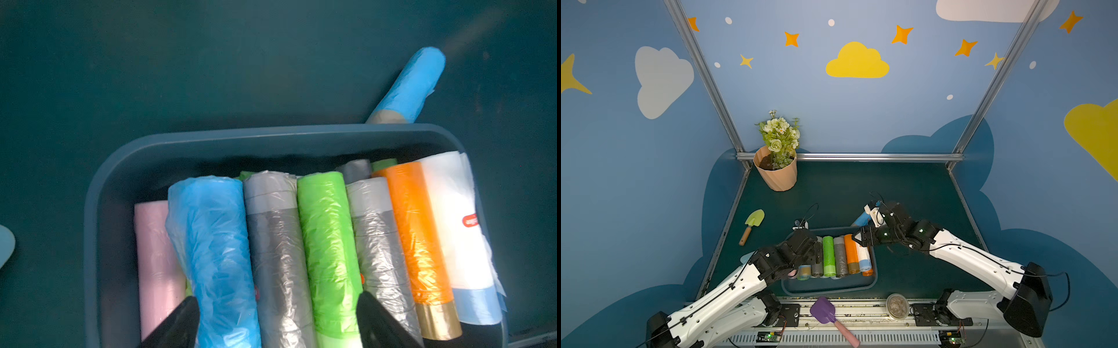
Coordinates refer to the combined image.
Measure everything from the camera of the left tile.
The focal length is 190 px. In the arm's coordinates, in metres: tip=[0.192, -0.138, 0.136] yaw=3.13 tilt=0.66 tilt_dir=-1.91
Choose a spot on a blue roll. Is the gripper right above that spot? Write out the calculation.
Blue roll: pixel (213, 247)
Going straight down, the gripper lands at: (258, 270)
Offset right in the picture ≈ -0.031 m
Offset up in the picture ≈ 0.017 m
Picture right, in the arm's axes = (cos(yaw), sin(yaw)) = (cos(3.13), sin(3.13)) = (-1.000, 0.012)
Picture up, in the arm's axes = (-sin(yaw), cos(yaw)) = (-0.012, -1.000)
Move = offset right * picture right + offset up * picture up = -0.031 * (-1.000, 0.012) + 0.017 * (-0.012, -1.000) = (0.031, -0.017) m
Goal = tip + move = (0.192, -0.138) + (0.031, -0.017) = (0.223, -0.155) m
Distance to move = sqrt(0.031^2 + (-0.017)^2) = 0.035 m
Lined up (within 0.02 m)? 0.035 >= 0.02, so no
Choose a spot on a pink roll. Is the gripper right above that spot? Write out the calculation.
Pink roll: pixel (153, 257)
Going straight down, the gripper lands at: (258, 270)
Offset right in the picture ≈ -0.081 m
Offset up in the picture ≈ 0.005 m
Picture right, in the arm's axes = (cos(yaw), sin(yaw)) = (cos(3.13), sin(3.13)) = (-1.000, 0.012)
Picture up, in the arm's axes = (-sin(yaw), cos(yaw)) = (-0.012, -1.000)
Move = offset right * picture right + offset up * picture up = -0.081 * (-1.000, 0.012) + 0.005 * (-0.012, -1.000) = (0.081, -0.006) m
Goal = tip + move = (0.192, -0.138) + (0.081, -0.006) = (0.273, -0.144) m
Distance to move = sqrt(0.081^2 + (-0.006)^2) = 0.081 m
Lined up (within 0.02 m)? 0.081 >= 0.02, so no
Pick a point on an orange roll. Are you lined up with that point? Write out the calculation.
Orange roll: pixel (414, 235)
Going straight down, the gripper lands at: (258, 270)
Offset right in the picture ≈ 0.139 m
Offset up in the picture ≈ 0.021 m
Picture right, in the arm's axes = (cos(yaw), sin(yaw)) = (cos(3.13), sin(3.13)) = (-1.000, 0.012)
Picture up, in the arm's axes = (-sin(yaw), cos(yaw)) = (-0.012, -1.000)
Move = offset right * picture right + offset up * picture up = 0.139 * (-1.000, 0.012) + 0.021 * (-0.012, -1.000) = (-0.139, -0.019) m
Goal = tip + move = (0.192, -0.138) + (-0.139, -0.019) = (0.053, -0.157) m
Distance to move = sqrt((-0.139)^2 + (-0.019)^2) = 0.140 m
Lined up (within 0.02 m)? 0.140 >= 0.02, so no
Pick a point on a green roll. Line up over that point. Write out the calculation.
Green roll: pixel (325, 240)
Going straight down, the gripper lands at: (258, 270)
Offset right in the picture ≈ 0.051 m
Offset up in the picture ≈ 0.019 m
Picture right, in the arm's axes = (cos(yaw), sin(yaw)) = (cos(3.13), sin(3.13)) = (-1.000, 0.012)
Picture up, in the arm's axes = (-sin(yaw), cos(yaw)) = (-0.012, -1.000)
Move = offset right * picture right + offset up * picture up = 0.051 * (-1.000, 0.012) + 0.019 * (-0.012, -1.000) = (-0.051, -0.018) m
Goal = tip + move = (0.192, -0.138) + (-0.051, -0.018) = (0.141, -0.156) m
Distance to move = sqrt((-0.051)^2 + (-0.018)^2) = 0.054 m
Lined up before the move (within 0.02 m)? 0.054 >= 0.02, so no
